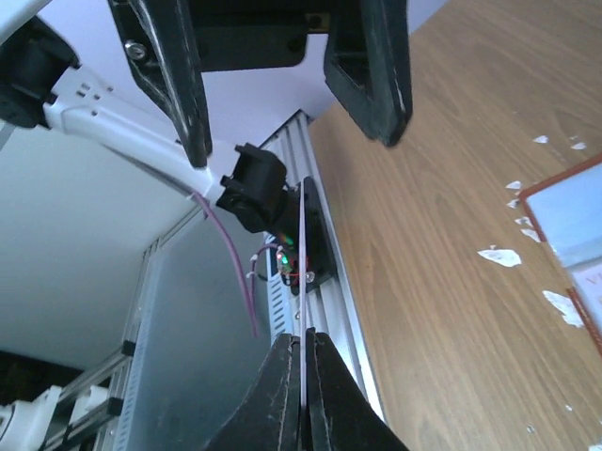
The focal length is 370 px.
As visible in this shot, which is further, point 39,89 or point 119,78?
point 119,78

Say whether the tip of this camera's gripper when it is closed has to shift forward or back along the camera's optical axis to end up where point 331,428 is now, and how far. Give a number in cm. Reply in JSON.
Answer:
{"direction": "back", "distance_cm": 4.1}

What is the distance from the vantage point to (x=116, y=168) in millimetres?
805

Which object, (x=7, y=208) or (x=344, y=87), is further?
(x=7, y=208)

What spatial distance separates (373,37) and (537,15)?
1.475ft

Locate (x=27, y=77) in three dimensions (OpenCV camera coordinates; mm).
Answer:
(-262, -143, 348)

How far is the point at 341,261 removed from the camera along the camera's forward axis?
0.455 meters

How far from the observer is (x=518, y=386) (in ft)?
0.865

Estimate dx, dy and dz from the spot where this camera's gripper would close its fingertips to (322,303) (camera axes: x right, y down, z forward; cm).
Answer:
(2.3, 6.0, 34.7)

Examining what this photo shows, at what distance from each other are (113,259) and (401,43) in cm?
106.1

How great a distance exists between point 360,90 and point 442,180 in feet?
1.024

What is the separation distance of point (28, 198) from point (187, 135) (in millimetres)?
946

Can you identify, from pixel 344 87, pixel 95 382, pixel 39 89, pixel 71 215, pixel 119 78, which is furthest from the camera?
pixel 71 215

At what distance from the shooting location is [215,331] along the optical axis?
0.578 m

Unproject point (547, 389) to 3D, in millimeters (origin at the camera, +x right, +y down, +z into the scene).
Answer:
(170, 112, 251)

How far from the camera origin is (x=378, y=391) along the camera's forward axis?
33.7cm

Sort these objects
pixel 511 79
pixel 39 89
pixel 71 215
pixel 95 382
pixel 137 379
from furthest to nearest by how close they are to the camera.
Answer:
pixel 71 215 → pixel 95 382 → pixel 137 379 → pixel 511 79 → pixel 39 89

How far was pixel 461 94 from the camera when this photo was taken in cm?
45.1

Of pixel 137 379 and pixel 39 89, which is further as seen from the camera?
pixel 137 379

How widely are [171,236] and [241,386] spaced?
55.1cm

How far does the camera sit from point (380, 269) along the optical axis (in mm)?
407

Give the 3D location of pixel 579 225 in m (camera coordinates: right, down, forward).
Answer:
(0.210, -0.001, 0.276)

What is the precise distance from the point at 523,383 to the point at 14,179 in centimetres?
96.6

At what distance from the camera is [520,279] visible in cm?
29.9

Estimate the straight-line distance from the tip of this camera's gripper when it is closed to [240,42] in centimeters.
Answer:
12.2

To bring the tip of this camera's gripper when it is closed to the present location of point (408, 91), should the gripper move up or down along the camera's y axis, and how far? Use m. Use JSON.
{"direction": "up", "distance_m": 0.070}

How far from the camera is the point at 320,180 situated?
22.68 inches
